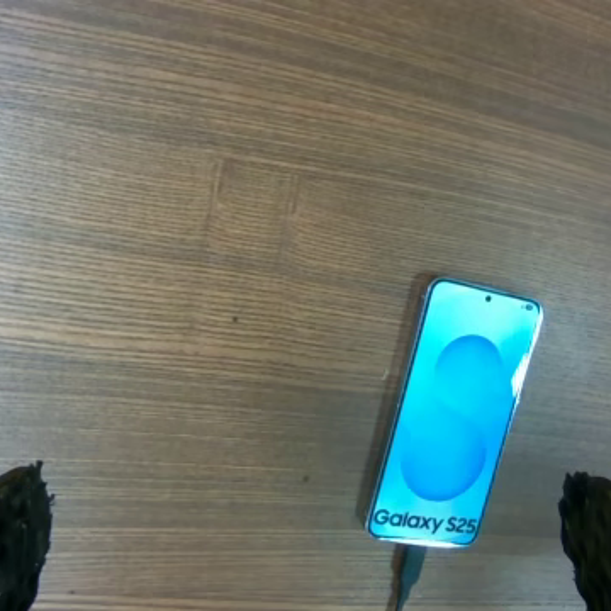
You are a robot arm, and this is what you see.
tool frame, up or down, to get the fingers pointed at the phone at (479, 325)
down
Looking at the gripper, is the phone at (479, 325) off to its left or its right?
right
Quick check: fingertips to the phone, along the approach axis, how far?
approximately 19.0 centimetres
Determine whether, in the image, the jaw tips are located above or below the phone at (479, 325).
below
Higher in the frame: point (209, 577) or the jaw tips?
the jaw tips
